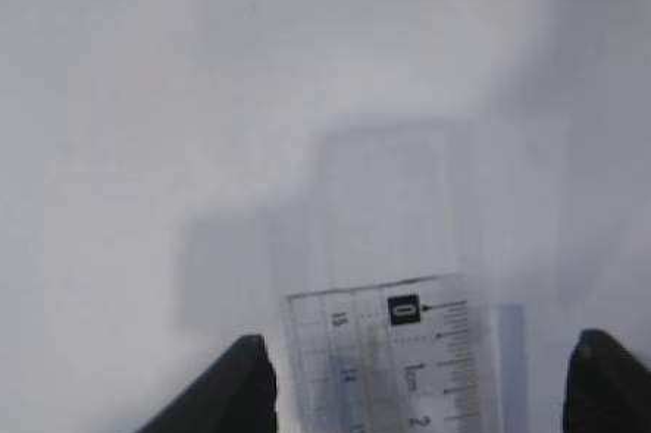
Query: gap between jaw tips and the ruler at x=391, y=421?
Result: Approx. 13 millimeters.
